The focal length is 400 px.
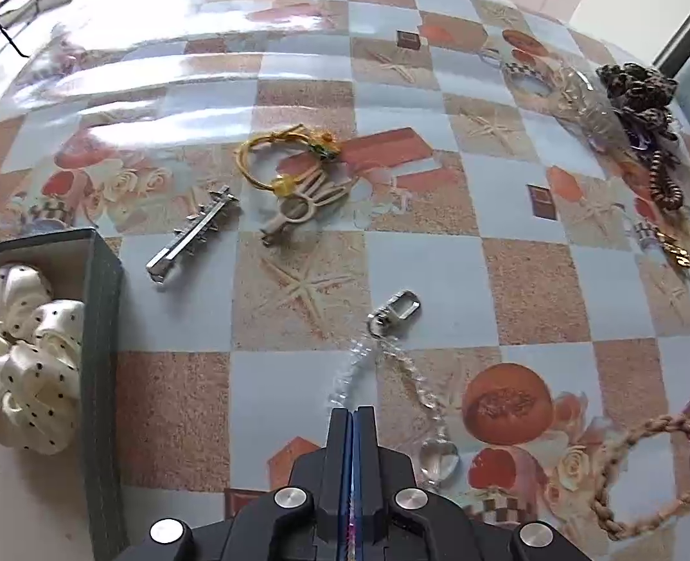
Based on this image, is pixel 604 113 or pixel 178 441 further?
pixel 604 113

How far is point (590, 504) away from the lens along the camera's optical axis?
0.16 m

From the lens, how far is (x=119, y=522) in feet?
0.42

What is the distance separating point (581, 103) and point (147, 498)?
39.4 cm

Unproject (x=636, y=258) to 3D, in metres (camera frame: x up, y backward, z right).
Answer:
(0.022, -0.231, 0.211)

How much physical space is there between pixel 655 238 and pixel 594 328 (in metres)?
0.12

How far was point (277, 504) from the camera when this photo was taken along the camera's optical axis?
7.2cm

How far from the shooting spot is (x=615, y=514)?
156mm

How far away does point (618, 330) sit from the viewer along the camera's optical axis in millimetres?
204

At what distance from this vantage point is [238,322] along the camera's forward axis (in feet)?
0.59

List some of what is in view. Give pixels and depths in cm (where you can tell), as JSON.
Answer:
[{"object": "beige clip", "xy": [302, 202], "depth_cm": 20.8}, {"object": "yellow hair tie", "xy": [279, 160]}, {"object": "clear crystal bead chain", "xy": [395, 367]}, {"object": "silver hair clip", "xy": [194, 245], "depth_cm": 19.2}, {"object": "grey open box", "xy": [99, 367], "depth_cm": 14.6}, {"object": "polka-dot scrunchie", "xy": [30, 367], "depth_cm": 10.6}]

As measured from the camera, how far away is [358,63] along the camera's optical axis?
0.887ft

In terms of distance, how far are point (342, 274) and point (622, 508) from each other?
212 millimetres

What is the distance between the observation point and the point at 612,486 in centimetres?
16.3

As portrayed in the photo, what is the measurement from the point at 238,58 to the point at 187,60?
0.04 metres

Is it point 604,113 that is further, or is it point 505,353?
point 604,113

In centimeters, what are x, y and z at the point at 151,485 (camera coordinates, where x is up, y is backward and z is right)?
(-8.9, -14.4, -8.7)
